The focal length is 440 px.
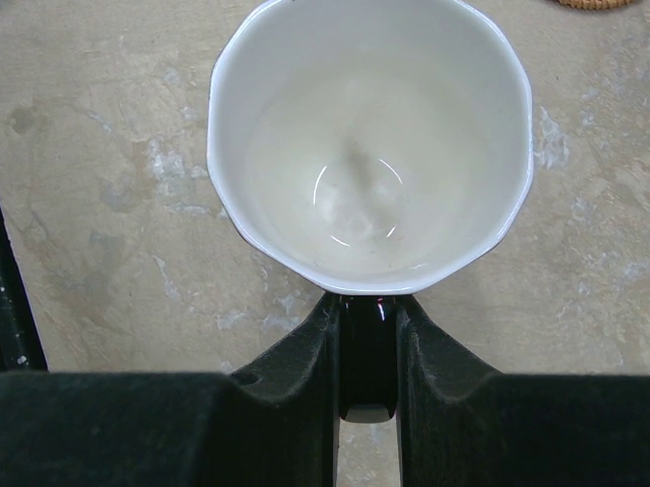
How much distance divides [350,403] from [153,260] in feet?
0.508

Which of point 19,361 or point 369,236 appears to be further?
point 19,361

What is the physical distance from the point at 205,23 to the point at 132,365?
0.598 ft

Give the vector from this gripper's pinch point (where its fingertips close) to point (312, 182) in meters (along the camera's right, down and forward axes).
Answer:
(-0.019, -0.038, 0.002)

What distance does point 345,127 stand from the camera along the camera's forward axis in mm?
146

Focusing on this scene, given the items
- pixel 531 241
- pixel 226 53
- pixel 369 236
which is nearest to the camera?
pixel 226 53

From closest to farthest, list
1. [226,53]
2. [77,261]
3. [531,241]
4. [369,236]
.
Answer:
[226,53] → [369,236] → [531,241] → [77,261]

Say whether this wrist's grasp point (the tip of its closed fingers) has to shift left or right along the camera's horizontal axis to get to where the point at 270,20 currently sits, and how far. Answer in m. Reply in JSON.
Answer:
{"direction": "left", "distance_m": 0.028}

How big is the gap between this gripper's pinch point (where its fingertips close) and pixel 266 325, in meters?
0.094

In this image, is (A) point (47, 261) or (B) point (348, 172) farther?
(A) point (47, 261)

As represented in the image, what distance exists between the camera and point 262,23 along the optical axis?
113 mm

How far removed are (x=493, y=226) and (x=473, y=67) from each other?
1.74 inches

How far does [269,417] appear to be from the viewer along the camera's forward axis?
0.047 m

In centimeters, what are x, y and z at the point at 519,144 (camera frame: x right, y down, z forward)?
(5.0, -2.5, 10.9)

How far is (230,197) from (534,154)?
17.9cm

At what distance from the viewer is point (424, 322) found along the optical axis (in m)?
0.108

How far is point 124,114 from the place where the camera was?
243 mm

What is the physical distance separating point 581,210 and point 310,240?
159 mm

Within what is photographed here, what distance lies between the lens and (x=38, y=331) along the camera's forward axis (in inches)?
9.37

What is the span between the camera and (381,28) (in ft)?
0.399

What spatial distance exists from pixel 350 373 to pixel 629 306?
0.177 m

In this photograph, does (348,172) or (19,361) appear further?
(19,361)

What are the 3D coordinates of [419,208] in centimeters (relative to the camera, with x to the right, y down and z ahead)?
(3.2, -1.2, 14.6)

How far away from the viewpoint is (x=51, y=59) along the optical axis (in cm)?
24.8

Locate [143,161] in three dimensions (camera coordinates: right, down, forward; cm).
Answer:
(-9.3, -4.2, 24.0)

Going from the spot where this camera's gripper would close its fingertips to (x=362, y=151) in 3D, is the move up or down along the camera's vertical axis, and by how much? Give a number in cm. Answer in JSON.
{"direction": "up", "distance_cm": 4.9}

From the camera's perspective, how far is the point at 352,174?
15.5 centimetres
